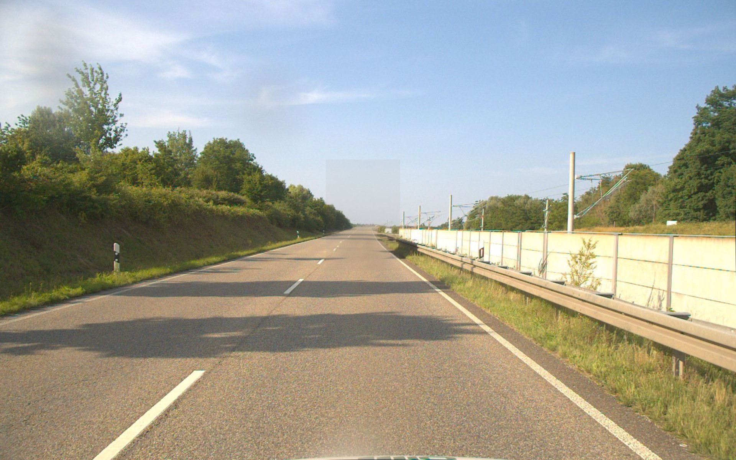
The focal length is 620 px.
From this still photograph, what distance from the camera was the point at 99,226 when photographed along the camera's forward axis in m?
25.0

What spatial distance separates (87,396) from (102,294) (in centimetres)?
855

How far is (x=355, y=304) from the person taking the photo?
40.7 feet

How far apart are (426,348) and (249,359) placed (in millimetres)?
2278

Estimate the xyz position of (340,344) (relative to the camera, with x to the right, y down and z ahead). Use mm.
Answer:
(-440, 1494, 8198)

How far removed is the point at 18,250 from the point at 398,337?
13.3 meters

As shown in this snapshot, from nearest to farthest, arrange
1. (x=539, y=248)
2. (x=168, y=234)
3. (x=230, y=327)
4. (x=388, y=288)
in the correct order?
(x=230, y=327)
(x=388, y=288)
(x=168, y=234)
(x=539, y=248)

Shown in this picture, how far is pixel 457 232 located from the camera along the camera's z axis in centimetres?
7511

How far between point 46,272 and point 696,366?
16.4m

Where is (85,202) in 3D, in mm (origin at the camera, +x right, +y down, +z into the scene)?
(-11324, -884, 24265)

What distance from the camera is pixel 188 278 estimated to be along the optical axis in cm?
1822

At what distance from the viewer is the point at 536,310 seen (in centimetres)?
1072

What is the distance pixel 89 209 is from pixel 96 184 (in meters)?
1.34

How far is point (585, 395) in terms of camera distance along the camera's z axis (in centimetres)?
579

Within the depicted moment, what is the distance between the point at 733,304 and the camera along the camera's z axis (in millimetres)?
19793

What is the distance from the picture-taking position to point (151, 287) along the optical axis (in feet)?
50.0

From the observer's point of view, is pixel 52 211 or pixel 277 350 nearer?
pixel 277 350

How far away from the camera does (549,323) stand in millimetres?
9621

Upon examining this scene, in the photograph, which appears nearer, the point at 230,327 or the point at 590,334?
the point at 590,334

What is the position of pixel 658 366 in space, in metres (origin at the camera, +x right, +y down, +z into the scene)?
(3.08, 1.45, 6.70)

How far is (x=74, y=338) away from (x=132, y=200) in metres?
23.7

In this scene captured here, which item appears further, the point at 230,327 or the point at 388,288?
the point at 388,288

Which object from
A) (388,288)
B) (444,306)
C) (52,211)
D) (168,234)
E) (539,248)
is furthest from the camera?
(539,248)
